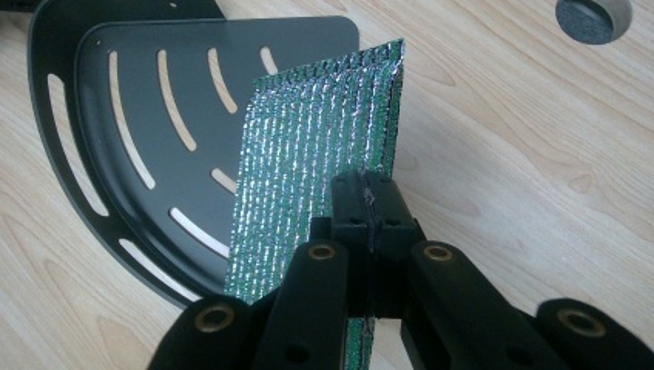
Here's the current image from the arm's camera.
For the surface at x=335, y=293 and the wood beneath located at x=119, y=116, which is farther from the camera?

the wood beneath located at x=119, y=116

